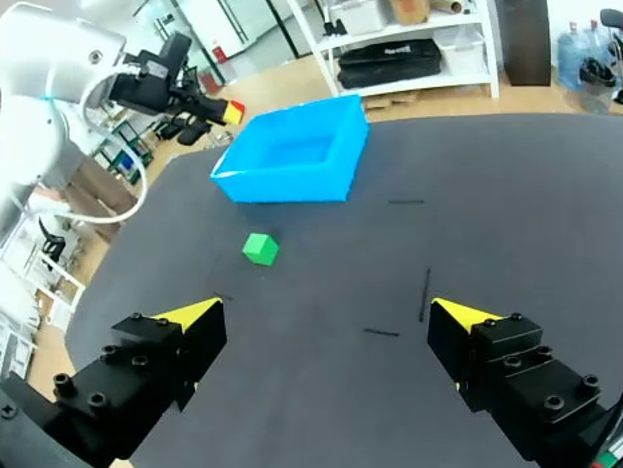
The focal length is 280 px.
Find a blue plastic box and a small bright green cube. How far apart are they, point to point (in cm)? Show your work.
Blue plastic box: at (296, 154), depth ≈ 50.3 cm
Small bright green cube: at (261, 249), depth ≈ 34.7 cm
Gap in the image plane ≈ 14.9 cm
Depth gap = 50.3 - 34.7 = 15.6 cm
Distance = sqrt(gap in the image plane^2 + depth gap^2) = sqrt(14.9^2 + 15.6^2) = 21.6 cm
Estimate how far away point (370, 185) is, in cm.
38.9
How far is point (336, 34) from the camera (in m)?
1.61
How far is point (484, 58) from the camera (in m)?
1.42
